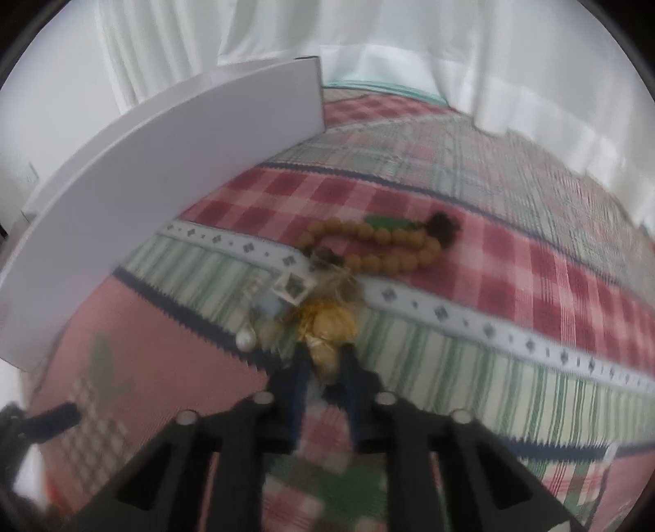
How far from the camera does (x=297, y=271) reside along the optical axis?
15.5 cm

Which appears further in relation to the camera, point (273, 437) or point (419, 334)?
point (419, 334)

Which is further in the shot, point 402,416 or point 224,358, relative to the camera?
point 224,358

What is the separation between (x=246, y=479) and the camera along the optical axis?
0.151 feet

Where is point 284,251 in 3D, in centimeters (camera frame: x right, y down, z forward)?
(-2.6, -2.1, 16.5)

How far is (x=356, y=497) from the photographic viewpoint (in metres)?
0.085

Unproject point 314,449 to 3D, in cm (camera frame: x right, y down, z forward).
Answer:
(-0.4, 7.9, 10.1)

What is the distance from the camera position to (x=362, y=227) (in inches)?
6.27

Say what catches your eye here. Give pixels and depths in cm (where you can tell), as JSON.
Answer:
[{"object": "gold ornament", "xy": [327, 326], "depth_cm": 12.1}, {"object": "white box", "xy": [184, 163], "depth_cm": 17.8}, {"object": "bead bracelet", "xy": [379, 238]}]

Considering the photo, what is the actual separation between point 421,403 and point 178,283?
0.173 m

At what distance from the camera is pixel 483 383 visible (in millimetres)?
107

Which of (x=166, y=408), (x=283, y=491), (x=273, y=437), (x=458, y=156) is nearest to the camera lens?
(x=273, y=437)

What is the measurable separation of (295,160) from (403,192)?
4.48 inches

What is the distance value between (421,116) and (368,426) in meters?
0.375

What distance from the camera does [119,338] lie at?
141 millimetres

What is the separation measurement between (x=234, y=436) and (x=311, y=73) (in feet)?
0.961

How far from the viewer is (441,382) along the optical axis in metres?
0.111

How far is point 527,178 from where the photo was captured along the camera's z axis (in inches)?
7.77
